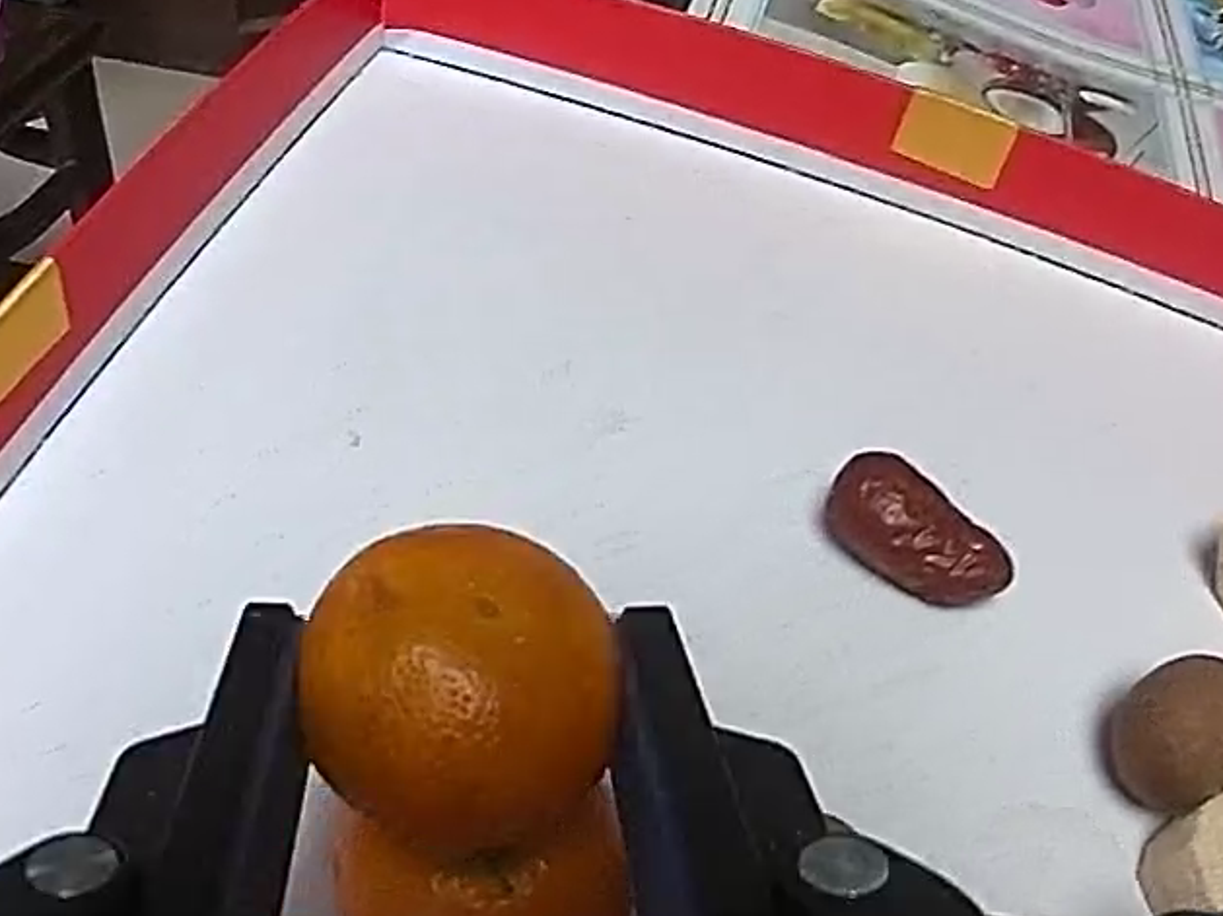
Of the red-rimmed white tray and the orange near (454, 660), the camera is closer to the orange.
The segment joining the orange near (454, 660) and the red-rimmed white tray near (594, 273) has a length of five inches.
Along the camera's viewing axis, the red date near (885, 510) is seven inches out.
